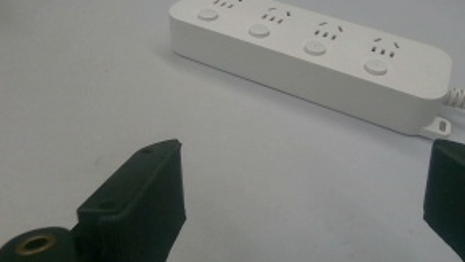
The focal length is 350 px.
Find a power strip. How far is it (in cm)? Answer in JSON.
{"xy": [364, 71], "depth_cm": 22.3}
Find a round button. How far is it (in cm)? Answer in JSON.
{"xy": [315, 47], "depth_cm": 23.5}
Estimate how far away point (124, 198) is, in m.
0.07
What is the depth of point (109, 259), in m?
0.07
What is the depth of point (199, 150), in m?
0.21
